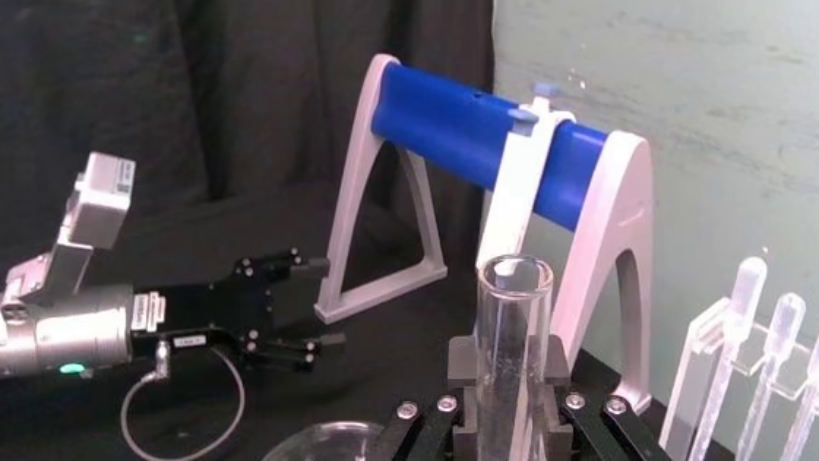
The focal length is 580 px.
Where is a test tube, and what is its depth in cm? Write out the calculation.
Location: (515, 281)
Endpoints: (476, 362), (542, 365)
Size in pixels = sqrt((542 - 476)^2 + (365 - 362)^2) = 66 px
True size: about 1.6 cm
Distance = focal length * true size / size in pixels = 580 * 1.6 / 66 = 14.1 cm
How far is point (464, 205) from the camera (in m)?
1.162
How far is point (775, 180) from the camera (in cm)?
70.1
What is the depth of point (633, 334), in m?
0.472
